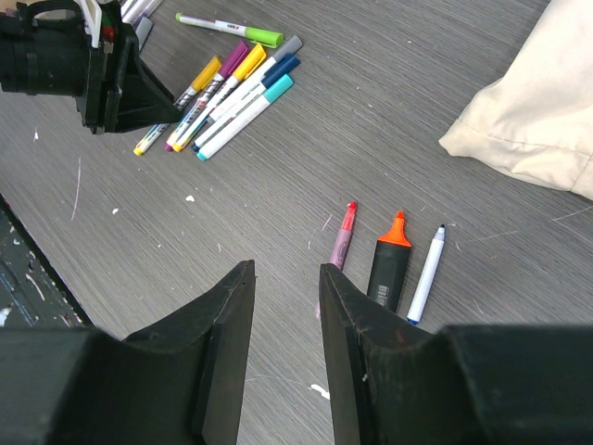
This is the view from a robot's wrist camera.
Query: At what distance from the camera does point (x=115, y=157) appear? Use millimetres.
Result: ~434 millimetres
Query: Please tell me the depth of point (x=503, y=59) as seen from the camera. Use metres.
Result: ~0.289 metres
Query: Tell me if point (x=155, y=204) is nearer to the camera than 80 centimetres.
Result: yes
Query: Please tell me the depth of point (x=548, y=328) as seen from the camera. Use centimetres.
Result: ~3.5 centimetres
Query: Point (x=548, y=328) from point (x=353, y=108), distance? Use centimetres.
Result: ~32.0 centimetres
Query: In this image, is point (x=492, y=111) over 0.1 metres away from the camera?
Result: yes
